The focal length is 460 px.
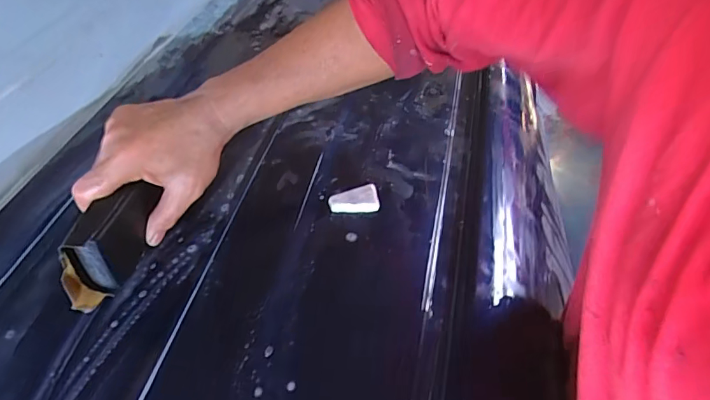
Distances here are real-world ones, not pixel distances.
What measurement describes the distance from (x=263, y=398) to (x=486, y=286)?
21.1 cm

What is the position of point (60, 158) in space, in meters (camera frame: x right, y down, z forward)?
(-0.338, -0.048, 0.526)

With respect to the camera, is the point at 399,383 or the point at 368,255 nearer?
the point at 399,383

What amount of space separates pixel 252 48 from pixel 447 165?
0.400m

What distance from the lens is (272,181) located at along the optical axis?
0.482 meters

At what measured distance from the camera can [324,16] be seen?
0.409 metres

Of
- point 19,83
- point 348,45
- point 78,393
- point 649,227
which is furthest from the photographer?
point 19,83

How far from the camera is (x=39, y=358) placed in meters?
0.359

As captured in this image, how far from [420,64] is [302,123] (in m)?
0.188

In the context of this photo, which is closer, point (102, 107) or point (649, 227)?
point (649, 227)

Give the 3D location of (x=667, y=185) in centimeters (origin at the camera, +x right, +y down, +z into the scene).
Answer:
(15.9, -0.8, 23.4)

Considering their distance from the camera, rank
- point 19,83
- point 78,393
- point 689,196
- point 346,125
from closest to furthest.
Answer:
point 689,196, point 78,393, point 346,125, point 19,83

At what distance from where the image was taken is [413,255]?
1.390 feet

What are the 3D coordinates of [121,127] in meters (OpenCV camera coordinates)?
(-0.192, -0.059, 0.377)

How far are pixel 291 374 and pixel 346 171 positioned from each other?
0.754 ft

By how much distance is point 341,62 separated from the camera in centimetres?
39.9

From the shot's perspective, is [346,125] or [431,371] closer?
[431,371]

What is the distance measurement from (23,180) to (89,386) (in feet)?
0.976

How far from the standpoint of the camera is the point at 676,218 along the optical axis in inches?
9.07

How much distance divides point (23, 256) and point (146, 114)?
185mm

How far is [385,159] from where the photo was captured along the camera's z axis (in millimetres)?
521

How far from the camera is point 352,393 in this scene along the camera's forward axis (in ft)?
1.132

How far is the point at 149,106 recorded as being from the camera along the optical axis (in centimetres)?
40.8
